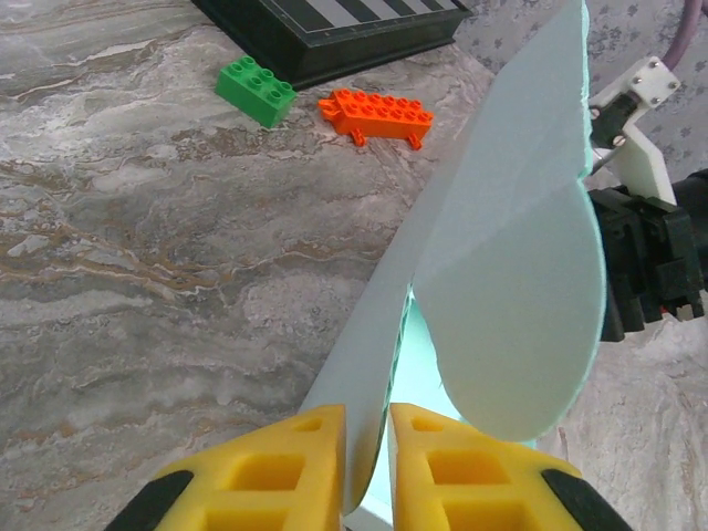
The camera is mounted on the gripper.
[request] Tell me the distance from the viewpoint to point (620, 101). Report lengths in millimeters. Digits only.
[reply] 209
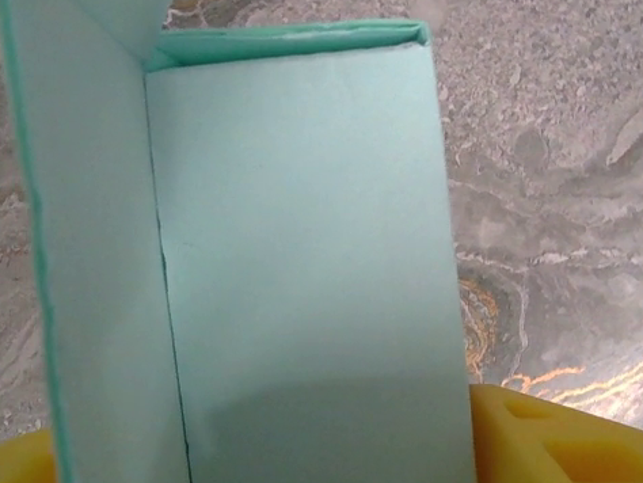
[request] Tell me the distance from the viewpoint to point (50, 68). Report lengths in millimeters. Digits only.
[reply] 47
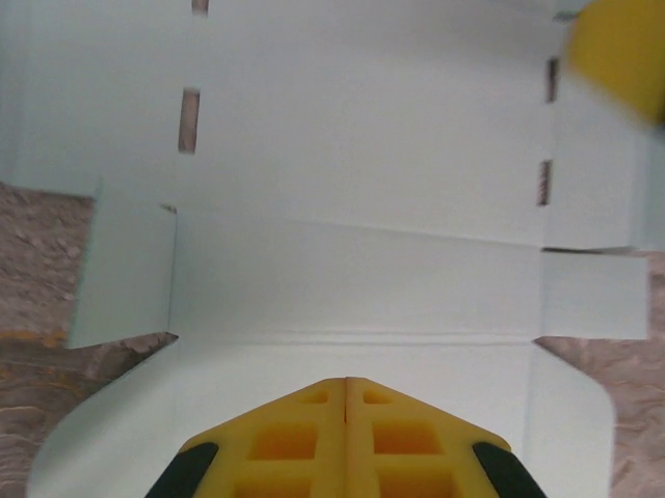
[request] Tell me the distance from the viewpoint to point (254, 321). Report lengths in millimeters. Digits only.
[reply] 137
